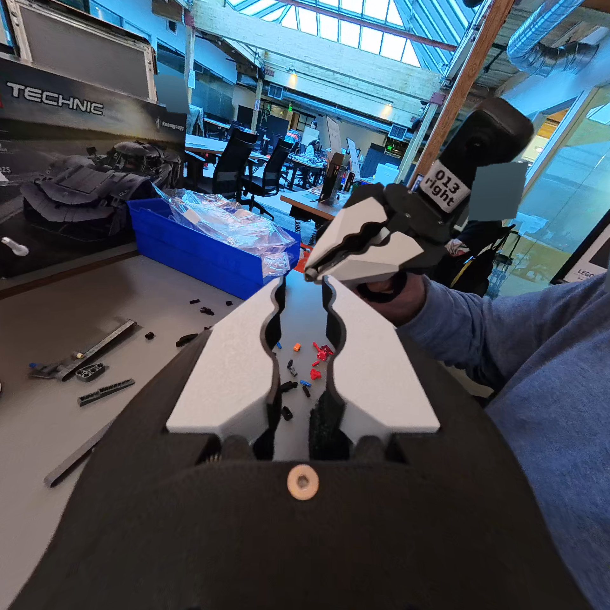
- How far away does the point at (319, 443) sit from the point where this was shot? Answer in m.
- 0.285 m.
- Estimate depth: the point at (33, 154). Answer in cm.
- 34.0 cm.
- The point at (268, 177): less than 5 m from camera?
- Yes.
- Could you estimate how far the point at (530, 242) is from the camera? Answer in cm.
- 325.9 cm.
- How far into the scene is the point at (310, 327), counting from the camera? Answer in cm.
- 48.6 cm.
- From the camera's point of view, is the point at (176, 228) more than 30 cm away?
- Yes.
